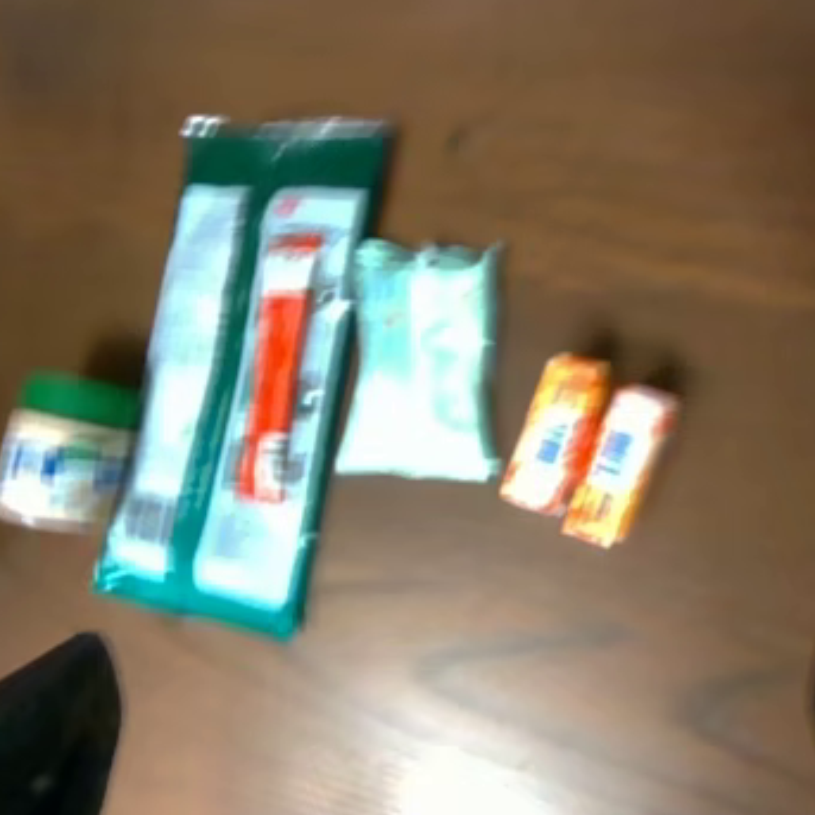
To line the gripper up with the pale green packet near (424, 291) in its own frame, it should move 17 mm left and 46 mm down.
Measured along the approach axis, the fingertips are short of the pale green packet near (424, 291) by 344 mm.
